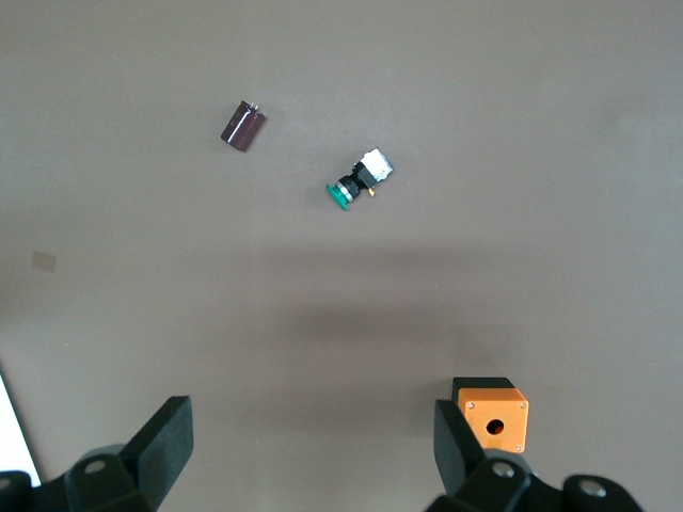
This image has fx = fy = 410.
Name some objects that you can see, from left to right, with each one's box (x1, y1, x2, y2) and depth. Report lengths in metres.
- dark brown capacitor: [221, 101, 267, 151]; 0.480 m
- orange box: [458, 387, 529, 453]; 0.503 m

